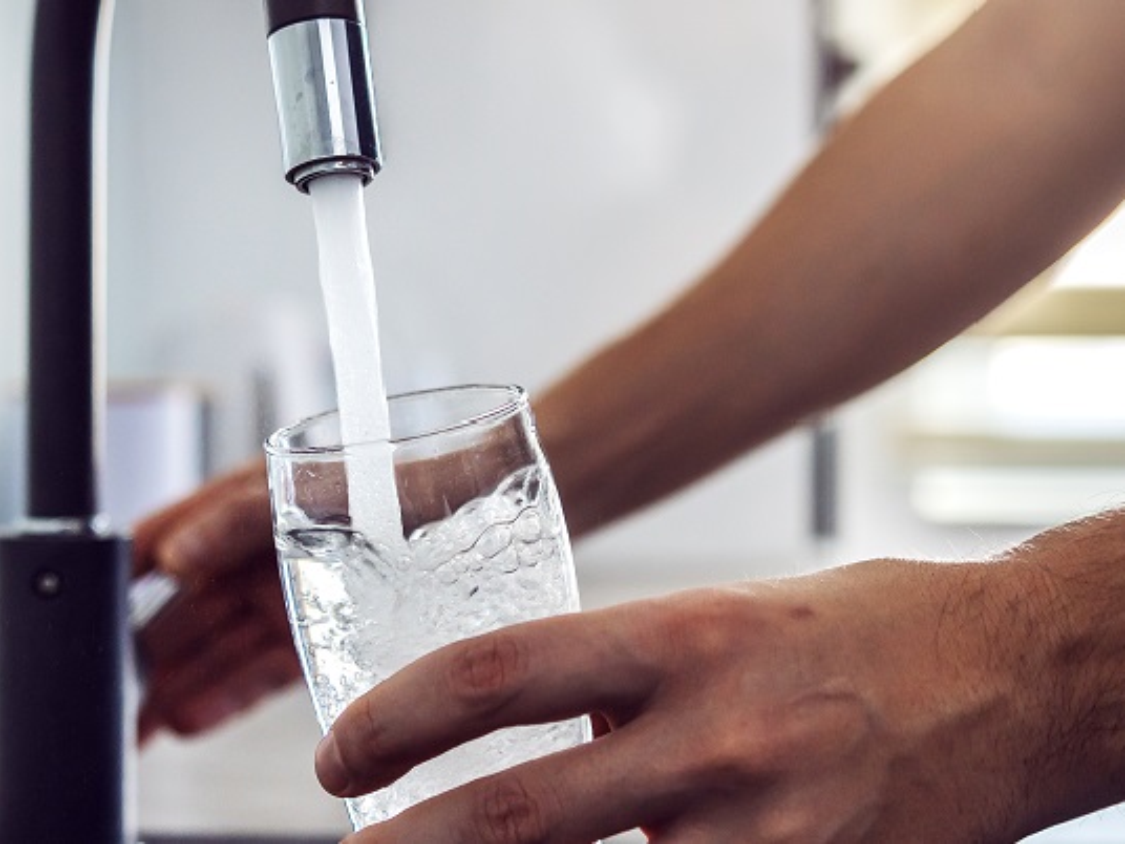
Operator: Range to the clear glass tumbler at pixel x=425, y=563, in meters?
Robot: 0.555 m
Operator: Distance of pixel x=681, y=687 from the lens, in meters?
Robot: 0.473 m
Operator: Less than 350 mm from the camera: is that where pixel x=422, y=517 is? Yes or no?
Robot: no
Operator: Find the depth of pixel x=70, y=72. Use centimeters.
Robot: 66.0 cm
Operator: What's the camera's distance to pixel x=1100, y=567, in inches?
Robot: 19.7 in
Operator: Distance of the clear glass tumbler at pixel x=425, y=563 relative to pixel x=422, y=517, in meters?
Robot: 0.013 m
